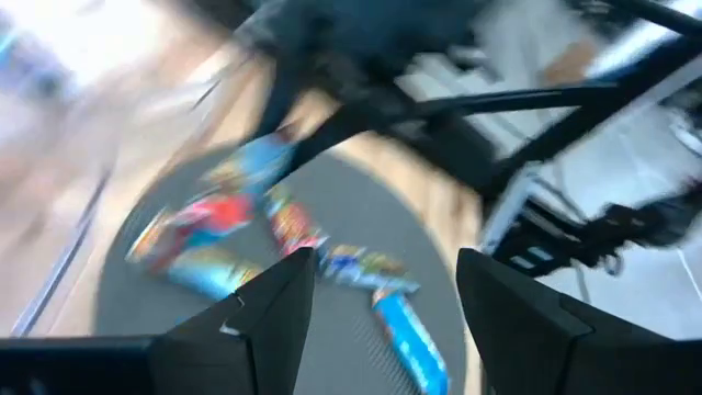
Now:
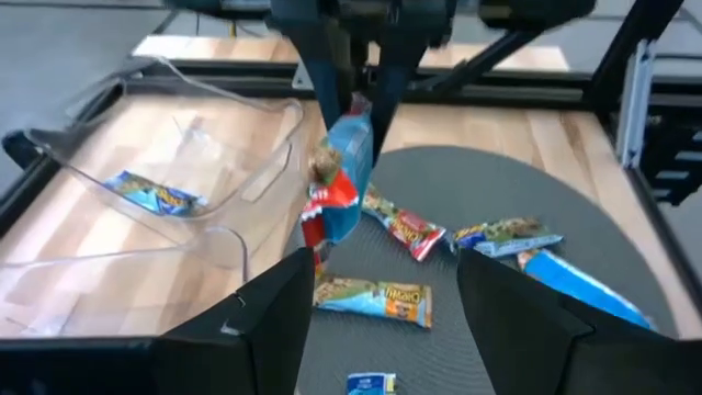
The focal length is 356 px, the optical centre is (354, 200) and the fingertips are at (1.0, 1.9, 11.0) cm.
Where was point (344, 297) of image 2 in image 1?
[199, 266]
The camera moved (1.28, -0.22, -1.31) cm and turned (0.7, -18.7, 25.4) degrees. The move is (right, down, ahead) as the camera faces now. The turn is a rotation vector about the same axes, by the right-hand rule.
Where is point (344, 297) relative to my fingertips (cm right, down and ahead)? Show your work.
Same point in image 1: (199, 266)
Lens distortion: small, but the parallax is too slight for a reliable depth
Estimated depth ≈ 32.5 cm
Right of the camera = (x - centre x) × depth / focal length = (344 - 354) × 32.5 / 356 = -0.9 cm
Down from the camera = (y - centre y) × depth / focal length = (297 - 200) × 32.5 / 356 = 8.9 cm
From the fingertips = (right, down, depth) - fingertips = (-0.9, 8.9, 32.5) - (1.0, 1.9, 11.0) = (-1.9, 7.0, 21.5) cm
Between the fingers? no
